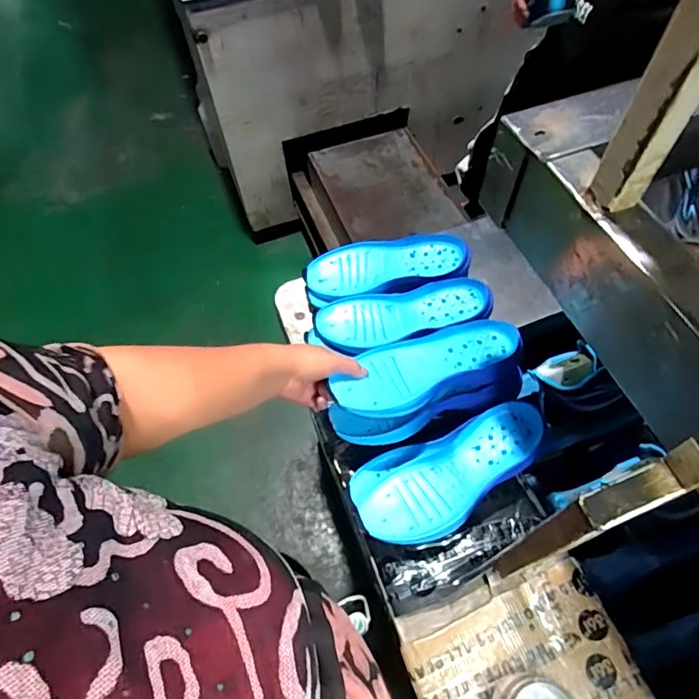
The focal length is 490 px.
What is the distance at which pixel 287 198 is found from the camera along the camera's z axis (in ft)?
5.83

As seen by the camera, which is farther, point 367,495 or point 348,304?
point 348,304

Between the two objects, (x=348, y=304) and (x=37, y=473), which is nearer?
(x=37, y=473)

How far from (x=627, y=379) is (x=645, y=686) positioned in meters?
0.42

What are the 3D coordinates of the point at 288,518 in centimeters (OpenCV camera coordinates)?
(-17.1, 47.1, 136.0)

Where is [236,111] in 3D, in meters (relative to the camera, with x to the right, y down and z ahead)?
(-0.332, -0.699, 1.438)

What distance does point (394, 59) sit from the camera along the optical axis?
1.42 meters

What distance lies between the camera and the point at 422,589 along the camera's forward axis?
1.986 feet

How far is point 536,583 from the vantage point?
611mm

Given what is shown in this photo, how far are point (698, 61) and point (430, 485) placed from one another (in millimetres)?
506

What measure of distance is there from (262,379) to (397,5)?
4.032 ft

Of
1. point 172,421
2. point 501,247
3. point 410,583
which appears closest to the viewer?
point 172,421

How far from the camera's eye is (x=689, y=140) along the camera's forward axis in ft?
2.49

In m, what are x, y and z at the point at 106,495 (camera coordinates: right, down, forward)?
(-0.114, 0.069, 0.229)

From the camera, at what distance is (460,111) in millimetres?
1678

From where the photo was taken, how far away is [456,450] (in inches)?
25.46

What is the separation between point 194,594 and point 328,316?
1.964 feet

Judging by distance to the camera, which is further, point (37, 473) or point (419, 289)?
point (419, 289)

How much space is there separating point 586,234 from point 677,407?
145mm

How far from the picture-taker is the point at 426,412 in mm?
664

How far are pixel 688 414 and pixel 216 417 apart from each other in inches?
16.41

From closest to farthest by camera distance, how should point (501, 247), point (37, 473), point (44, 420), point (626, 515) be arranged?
point (37, 473) < point (44, 420) < point (626, 515) < point (501, 247)

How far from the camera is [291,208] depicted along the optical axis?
5.985ft
